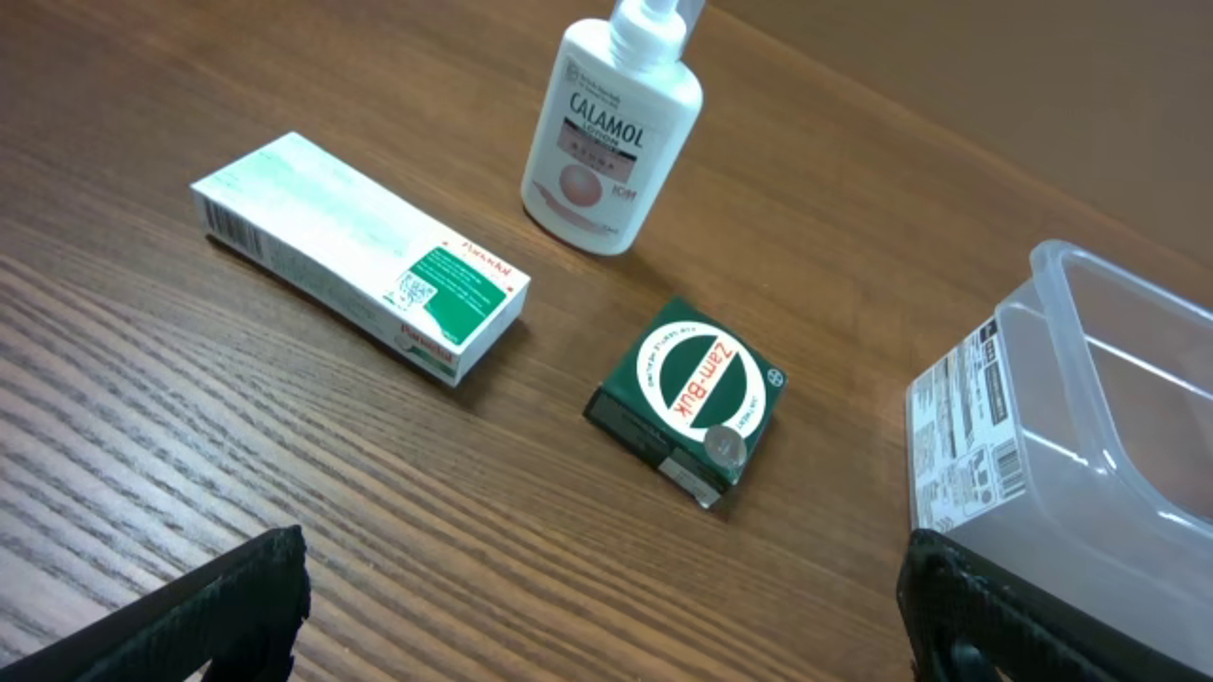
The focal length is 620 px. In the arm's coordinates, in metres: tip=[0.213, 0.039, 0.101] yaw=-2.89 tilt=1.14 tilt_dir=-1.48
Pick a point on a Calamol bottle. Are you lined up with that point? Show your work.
Calamol bottle: pixel (626, 93)
Going straight down, the gripper lands at: (479, 679)
Error right in the image ≈ 0.017 m
Error up in the image ≈ 0.191 m
Image right, in the arm's axes = (cos(yaw), sin(yaw)) = (cos(-2.89), sin(-2.89)) = (-0.969, -0.249)
Image up, in the arm's axes = (-sin(yaw), cos(yaw)) = (0.249, -0.969)
Move = error right * image right + error up * image up = 0.017 * (-0.969, -0.249) + 0.191 * (0.249, -0.969) = (0.031, -0.189) m
Target = tip + move = (0.213, 0.039) + (0.031, -0.189) = (0.244, -0.150) m
Length of the move = sqrt(0.031^2 + (-0.189)^2) = 0.192 m
Lined up (within 0.02 m)? 0.192 >= 0.02, so no
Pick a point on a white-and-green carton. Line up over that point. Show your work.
White-and-green carton: pixel (292, 207)
Going straight down, the gripper lands at: (479, 679)
Error right in the image ≈ -0.096 m
Error up in the image ≈ 0.150 m
Image right, in the arm's axes = (cos(yaw), sin(yaw)) = (cos(-2.89), sin(-2.89)) = (-0.969, -0.249)
Image up, in the arm's axes = (-sin(yaw), cos(yaw)) = (0.249, -0.969)
Move = error right * image right + error up * image up = -0.096 * (-0.969, -0.249) + 0.150 * (0.249, -0.969) = (0.130, -0.121) m
Target = tip + move = (0.213, 0.039) + (0.130, -0.121) = (0.343, -0.082) m
Length of the move = sqrt(0.130^2 + (-0.121)^2) = 0.178 m
Already lined up (within 0.02 m)? 0.178 >= 0.02, so no
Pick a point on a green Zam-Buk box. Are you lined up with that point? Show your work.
Green Zam-Buk box: pixel (685, 398)
Going straight down, the gripper lands at: (479, 679)
Error right in the image ≈ 0.063 m
Error up in the image ≈ 0.097 m
Image right, in the arm's axes = (cos(yaw), sin(yaw)) = (cos(-2.89), sin(-2.89)) = (-0.969, -0.249)
Image up, in the arm's axes = (-sin(yaw), cos(yaw)) = (0.249, -0.969)
Move = error right * image right + error up * image up = 0.063 * (-0.969, -0.249) + 0.097 * (0.249, -0.969) = (-0.037, -0.110) m
Target = tip + move = (0.213, 0.039) + (-0.037, -0.110) = (0.176, -0.071) m
Length of the move = sqrt((-0.037)^2 + (-0.110)^2) = 0.116 m
Lined up (within 0.02 m)? 0.116 >= 0.02, so no
